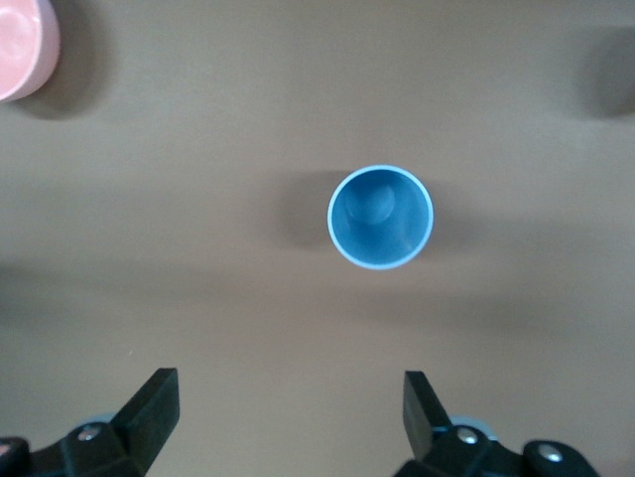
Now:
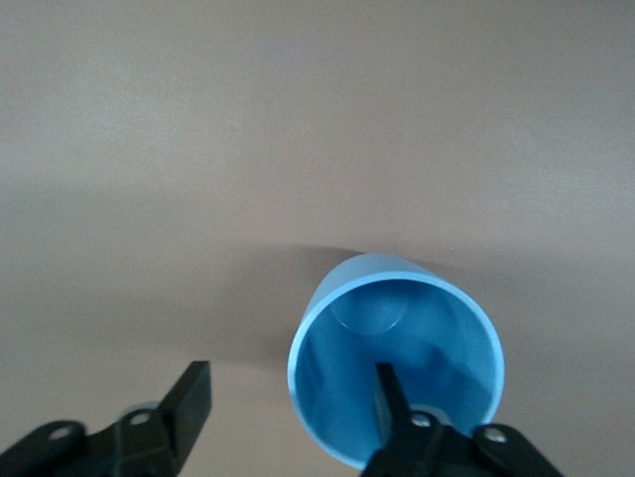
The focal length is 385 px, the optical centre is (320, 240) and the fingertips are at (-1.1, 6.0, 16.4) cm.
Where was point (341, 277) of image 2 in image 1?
[349, 174]
